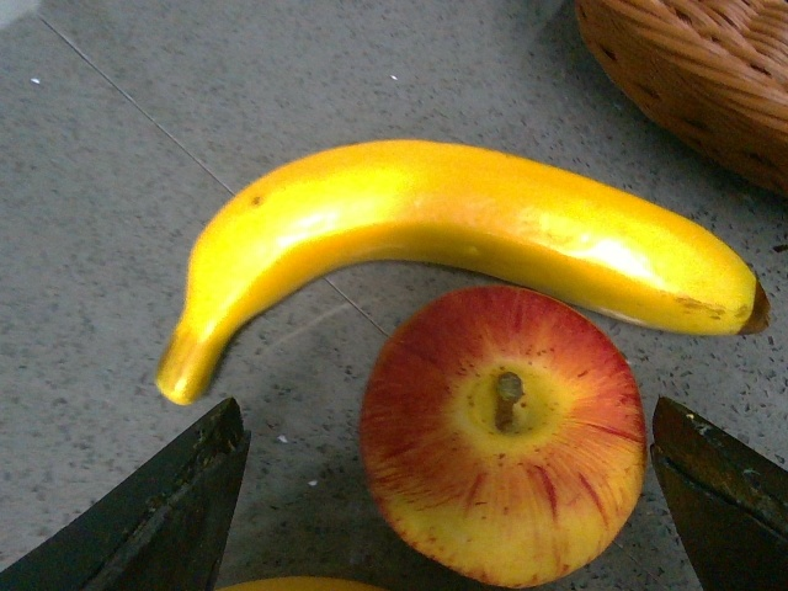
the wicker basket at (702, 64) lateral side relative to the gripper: right
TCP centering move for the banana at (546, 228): 4 cm right; 2 cm up
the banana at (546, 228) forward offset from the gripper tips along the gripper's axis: 6 cm
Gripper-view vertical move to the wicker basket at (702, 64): up
